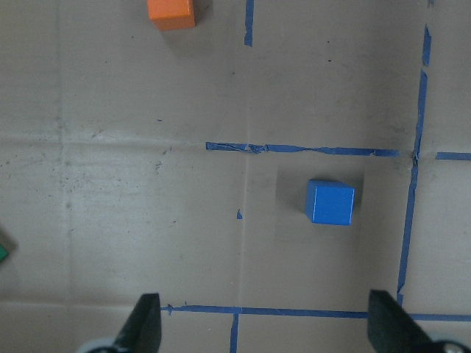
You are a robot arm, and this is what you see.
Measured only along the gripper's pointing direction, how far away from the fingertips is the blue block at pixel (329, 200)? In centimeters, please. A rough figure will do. Around 27 cm.
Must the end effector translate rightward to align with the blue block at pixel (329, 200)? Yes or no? Yes.
